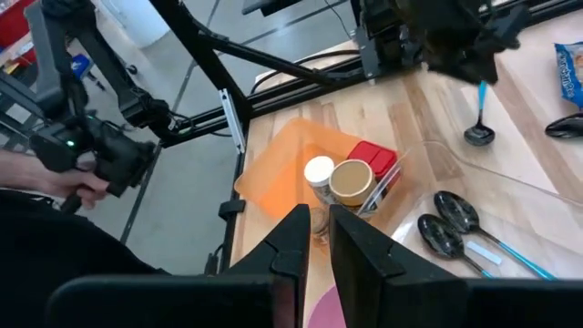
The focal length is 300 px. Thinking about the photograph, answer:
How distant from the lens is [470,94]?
52.1 centimetres

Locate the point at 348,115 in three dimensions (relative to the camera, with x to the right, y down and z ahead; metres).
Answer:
(0.120, -0.105, 0.616)

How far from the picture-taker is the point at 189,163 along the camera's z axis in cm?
228.9

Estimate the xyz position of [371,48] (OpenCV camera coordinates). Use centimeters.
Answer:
(18.3, -26.6, 67.1)

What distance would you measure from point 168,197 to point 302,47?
1.69m

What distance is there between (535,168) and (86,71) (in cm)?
441.6

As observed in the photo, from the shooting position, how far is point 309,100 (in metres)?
0.70

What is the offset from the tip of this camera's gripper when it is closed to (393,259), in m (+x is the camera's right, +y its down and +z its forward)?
(0.012, 0.002, -0.044)

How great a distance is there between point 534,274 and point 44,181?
0.67 m

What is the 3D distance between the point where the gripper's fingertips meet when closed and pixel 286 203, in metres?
0.44

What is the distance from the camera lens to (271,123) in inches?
27.79

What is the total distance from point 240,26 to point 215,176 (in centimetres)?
219.9

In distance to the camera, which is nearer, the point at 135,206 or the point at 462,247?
the point at 462,247

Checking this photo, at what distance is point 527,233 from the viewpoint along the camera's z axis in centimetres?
36.6

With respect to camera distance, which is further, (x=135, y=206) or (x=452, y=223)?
(x=135, y=206)

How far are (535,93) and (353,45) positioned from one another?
409mm

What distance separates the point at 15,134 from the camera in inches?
120.92

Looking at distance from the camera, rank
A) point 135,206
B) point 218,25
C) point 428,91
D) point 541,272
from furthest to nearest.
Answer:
point 218,25
point 135,206
point 428,91
point 541,272

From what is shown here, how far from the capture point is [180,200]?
2.08 metres

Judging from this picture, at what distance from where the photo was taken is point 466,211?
1.269ft

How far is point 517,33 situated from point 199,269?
5.584ft

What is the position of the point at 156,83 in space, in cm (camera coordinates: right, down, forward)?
(-160.5, -97.7, 349.9)

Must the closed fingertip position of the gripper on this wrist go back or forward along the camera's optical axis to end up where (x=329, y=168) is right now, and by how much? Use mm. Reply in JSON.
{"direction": "forward", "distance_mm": 307}

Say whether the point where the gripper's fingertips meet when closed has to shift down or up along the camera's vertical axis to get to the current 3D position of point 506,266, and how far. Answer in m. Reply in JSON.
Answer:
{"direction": "down", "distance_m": 0.104}

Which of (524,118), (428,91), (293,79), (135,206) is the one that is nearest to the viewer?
(524,118)

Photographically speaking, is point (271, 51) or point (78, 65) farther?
point (78, 65)

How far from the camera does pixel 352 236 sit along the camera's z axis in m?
0.08
